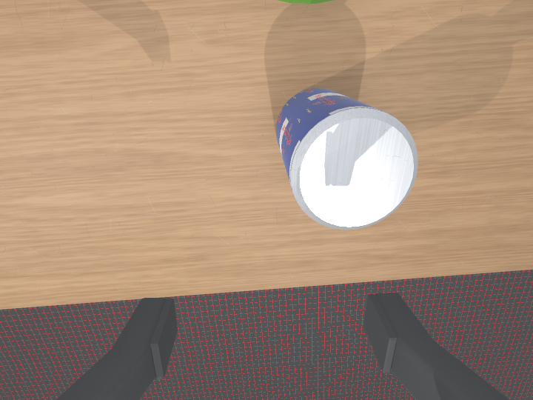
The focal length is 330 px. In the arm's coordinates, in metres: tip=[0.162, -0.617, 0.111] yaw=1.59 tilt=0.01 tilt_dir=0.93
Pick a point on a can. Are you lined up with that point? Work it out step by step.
Can: at (345, 158)
Spot straight below the gripper: (259, 161)
Gap right in the picture ≈ 0.040 m
Gap up in the picture ≈ 0.037 m
Picture right, in the arm's axes = (cos(yaw), sin(yaw)) = (cos(1.59), sin(1.59)) = (-0.019, 1.000)
Picture up, in the arm's axes = (-sin(yaw), cos(yaw)) = (-1.000, -0.019)
Move = gap right × picture right + gap up × picture up = 0.040 × (-0.019, 1.000) + 0.037 × (-1.000, -0.019) = (-0.038, 0.039) m
Goal = tip + move = (0.162, -0.617) + (-0.038, 0.039) = (0.124, -0.578) m
Distance to move = √((-0.038)² + 0.039²) = 0.054 m
Lined up (within 0.02 m)? 0.054 ≥ 0.02, so no
